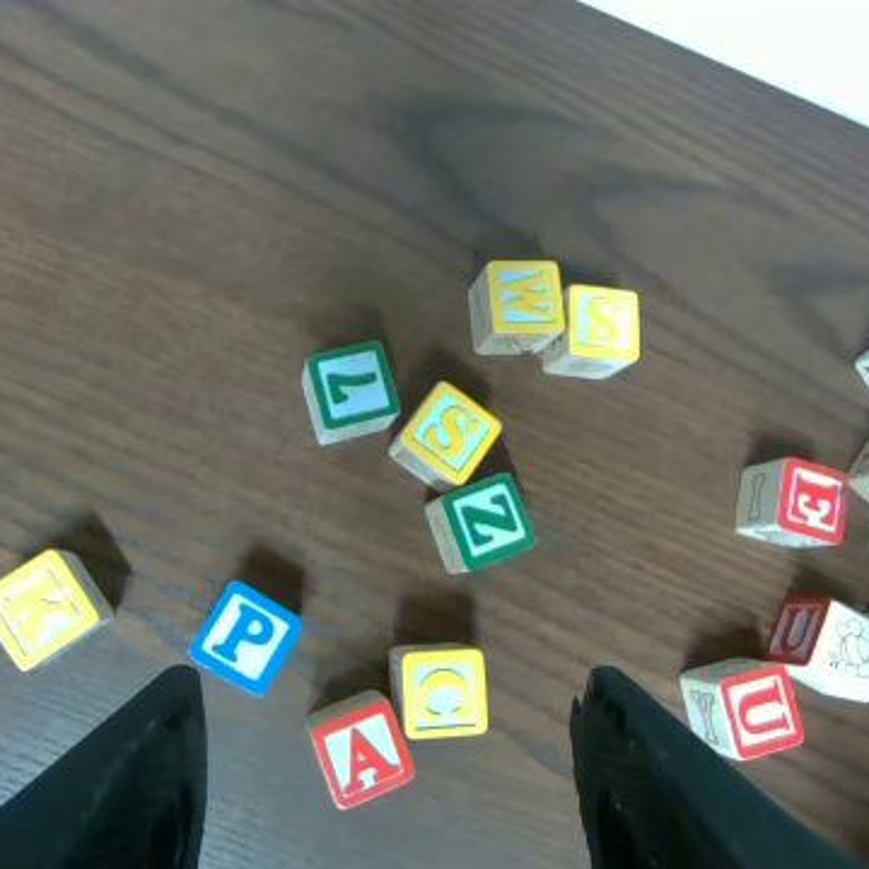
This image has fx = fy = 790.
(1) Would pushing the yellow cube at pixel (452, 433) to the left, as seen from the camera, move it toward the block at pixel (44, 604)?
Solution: yes
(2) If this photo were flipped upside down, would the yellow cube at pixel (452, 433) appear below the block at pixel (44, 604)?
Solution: yes
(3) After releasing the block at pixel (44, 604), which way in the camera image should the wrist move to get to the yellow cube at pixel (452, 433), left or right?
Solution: right
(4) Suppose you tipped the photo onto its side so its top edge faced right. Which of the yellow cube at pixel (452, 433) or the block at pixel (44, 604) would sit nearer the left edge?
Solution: the block
